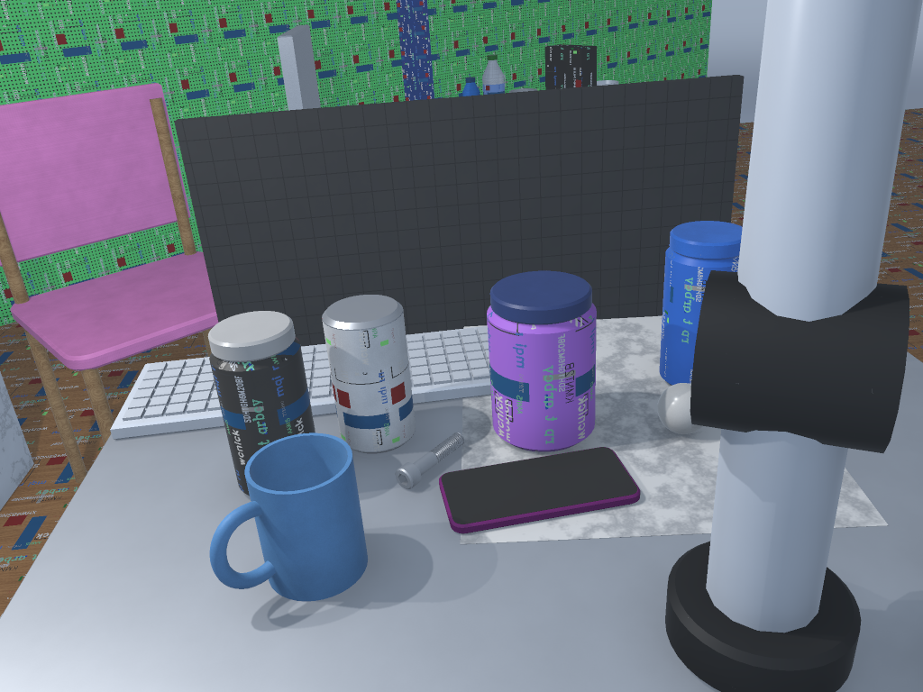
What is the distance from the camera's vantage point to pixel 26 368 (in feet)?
7.930

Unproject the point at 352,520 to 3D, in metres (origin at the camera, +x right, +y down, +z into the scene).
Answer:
(-0.071, 0.113, 0.503)

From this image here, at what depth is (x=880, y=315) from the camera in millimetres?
334

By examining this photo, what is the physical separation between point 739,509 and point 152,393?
22.27 inches

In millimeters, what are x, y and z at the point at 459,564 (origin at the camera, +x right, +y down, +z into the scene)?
(-2, 149, 528)

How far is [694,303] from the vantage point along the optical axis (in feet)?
2.194

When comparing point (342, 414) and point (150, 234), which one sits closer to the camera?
point (342, 414)

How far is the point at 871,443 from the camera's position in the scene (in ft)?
1.137

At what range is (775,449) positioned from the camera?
367mm

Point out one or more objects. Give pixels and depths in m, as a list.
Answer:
- ball [677,409]: 0.630 m
- can [370,372]: 0.619 m

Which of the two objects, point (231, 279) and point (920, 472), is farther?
point (231, 279)

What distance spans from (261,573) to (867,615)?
374 millimetres

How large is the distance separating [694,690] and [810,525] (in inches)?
4.63

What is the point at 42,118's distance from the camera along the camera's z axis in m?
1.570

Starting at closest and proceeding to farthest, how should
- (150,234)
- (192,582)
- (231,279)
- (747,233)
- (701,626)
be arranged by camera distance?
(747,233)
(701,626)
(192,582)
(231,279)
(150,234)

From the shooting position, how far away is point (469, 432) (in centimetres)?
67.7

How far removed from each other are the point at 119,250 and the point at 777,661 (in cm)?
299.9

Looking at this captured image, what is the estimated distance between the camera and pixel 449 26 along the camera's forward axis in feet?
12.199
